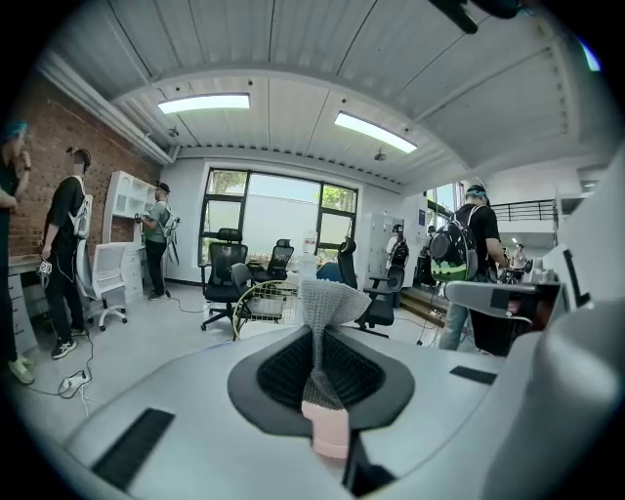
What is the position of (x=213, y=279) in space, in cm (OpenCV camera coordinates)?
(-126.2, 35.6, 163.6)

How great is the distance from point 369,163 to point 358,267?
7.257 ft

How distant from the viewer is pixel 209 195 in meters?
2.688

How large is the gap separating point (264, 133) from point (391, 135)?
6.580ft

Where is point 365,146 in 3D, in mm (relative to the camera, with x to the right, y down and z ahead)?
(915, -1846, 2204)

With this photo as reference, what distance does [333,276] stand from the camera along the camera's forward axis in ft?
6.480

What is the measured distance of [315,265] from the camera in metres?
2.674

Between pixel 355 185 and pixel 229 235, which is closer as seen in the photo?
pixel 229 235

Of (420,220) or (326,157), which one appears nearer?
(326,157)

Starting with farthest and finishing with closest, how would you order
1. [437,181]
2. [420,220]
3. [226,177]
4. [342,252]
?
[420,220]
[226,177]
[437,181]
[342,252]

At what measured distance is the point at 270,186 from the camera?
299.9cm

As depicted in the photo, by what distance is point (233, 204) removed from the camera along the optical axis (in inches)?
112.67

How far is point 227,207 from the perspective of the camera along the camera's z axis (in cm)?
283.6

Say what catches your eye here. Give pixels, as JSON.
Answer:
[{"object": "cloth", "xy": [327, 303]}]

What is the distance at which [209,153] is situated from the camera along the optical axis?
2281 mm

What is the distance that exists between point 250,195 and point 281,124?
1567 millimetres

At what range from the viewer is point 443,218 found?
159.74 inches

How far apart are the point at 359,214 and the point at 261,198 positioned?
221.5cm
